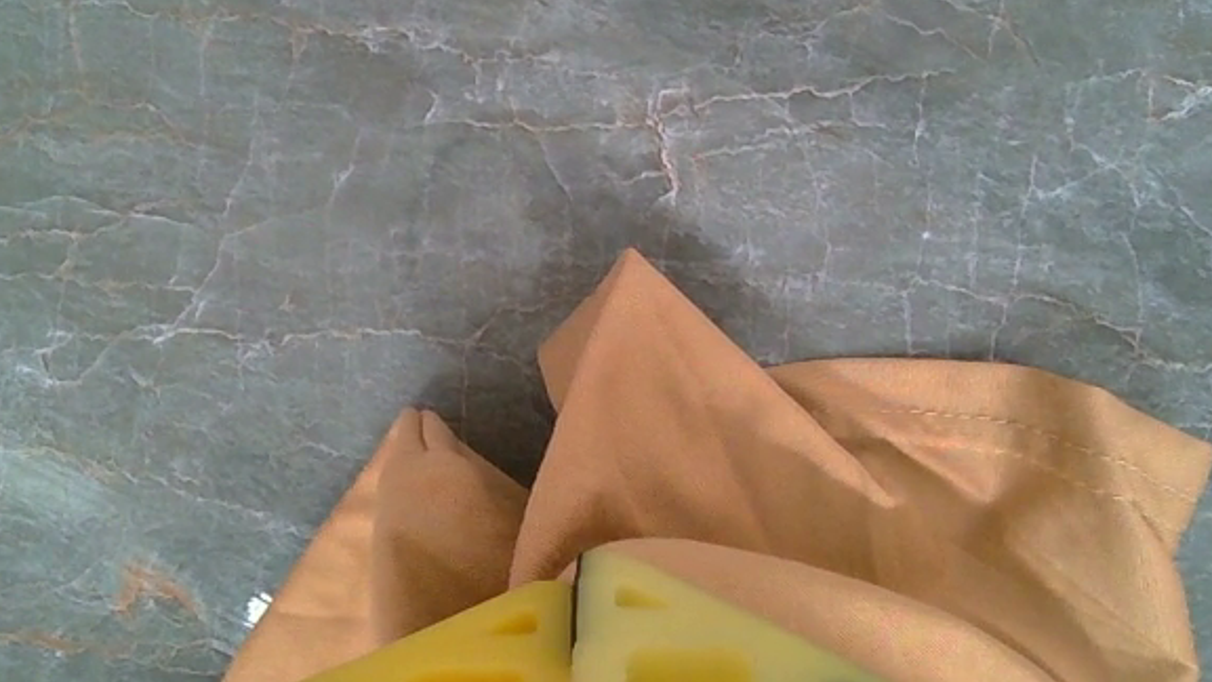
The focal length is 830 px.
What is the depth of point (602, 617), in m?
0.078
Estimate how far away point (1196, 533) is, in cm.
16.3
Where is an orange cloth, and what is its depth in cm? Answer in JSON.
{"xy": [964, 527], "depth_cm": 15.7}
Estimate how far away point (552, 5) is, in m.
0.157
